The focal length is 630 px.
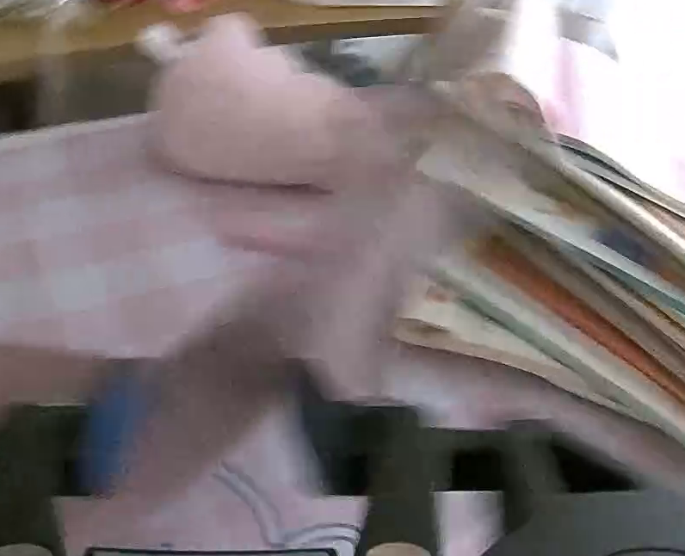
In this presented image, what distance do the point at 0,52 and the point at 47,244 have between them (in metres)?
0.151

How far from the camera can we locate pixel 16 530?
2.27 inches

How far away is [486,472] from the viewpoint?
0.281 ft

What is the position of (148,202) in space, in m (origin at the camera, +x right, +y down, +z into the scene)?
(-0.095, -0.037, 0.305)

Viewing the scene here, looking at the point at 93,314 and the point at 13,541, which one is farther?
the point at 93,314

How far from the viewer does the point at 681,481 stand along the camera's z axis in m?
0.226

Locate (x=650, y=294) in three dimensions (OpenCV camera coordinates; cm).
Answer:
(12.6, 0.9, 23.9)

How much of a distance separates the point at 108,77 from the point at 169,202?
0.117 metres

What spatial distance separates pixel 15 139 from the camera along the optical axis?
0.327 metres

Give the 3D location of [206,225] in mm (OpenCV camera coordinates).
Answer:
(-64, -25, 299)

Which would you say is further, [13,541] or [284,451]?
[284,451]

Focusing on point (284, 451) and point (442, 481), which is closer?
point (442, 481)

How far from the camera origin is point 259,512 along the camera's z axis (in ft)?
0.648

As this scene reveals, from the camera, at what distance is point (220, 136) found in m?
0.311

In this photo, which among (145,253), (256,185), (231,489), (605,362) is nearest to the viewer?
(231,489)

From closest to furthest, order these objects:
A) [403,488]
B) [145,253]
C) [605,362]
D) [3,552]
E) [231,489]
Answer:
[3,552] → [403,488] → [231,489] → [605,362] → [145,253]

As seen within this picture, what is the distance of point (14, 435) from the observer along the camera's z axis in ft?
0.253

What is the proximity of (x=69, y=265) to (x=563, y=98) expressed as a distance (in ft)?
0.744

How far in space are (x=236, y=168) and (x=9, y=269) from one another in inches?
4.90

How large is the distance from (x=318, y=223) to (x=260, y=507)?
0.150 m

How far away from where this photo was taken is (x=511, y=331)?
0.253m

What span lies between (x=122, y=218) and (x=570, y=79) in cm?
22.0

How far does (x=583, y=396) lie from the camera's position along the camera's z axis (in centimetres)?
25.3
